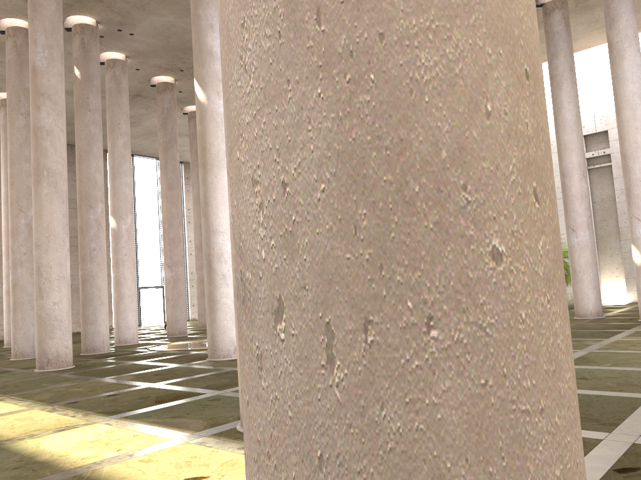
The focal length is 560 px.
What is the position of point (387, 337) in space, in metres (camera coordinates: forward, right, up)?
(1.01, 0.12, -0.18)

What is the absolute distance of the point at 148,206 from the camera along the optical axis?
3451 centimetres

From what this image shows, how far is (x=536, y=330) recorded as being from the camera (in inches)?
42.4

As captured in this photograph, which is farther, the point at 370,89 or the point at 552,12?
the point at 552,12

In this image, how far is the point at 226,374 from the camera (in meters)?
10.4

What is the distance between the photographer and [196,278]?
1014 inches

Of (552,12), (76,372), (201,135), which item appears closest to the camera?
(76,372)

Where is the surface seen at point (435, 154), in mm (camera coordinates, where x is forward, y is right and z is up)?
(1040, 215, 161)

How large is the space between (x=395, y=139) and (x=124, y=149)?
2044 cm

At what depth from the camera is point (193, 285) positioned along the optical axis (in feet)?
119

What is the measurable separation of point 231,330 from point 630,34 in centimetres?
1354

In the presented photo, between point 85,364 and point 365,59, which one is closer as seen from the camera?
point 365,59

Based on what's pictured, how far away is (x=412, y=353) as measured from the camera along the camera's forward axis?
39.6 inches

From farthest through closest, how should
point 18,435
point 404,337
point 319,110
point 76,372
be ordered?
point 76,372, point 18,435, point 319,110, point 404,337

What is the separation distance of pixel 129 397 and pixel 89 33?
13.3 meters

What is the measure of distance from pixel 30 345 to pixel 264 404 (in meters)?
17.8

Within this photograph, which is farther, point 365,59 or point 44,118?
point 44,118

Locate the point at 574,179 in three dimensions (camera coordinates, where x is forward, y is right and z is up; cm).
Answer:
(1746, 800, 190)

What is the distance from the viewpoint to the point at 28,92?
17.3 metres

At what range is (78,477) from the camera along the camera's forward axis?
4776mm

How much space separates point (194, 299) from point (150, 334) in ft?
39.6

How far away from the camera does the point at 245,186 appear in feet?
4.00

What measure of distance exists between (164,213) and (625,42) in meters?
16.8
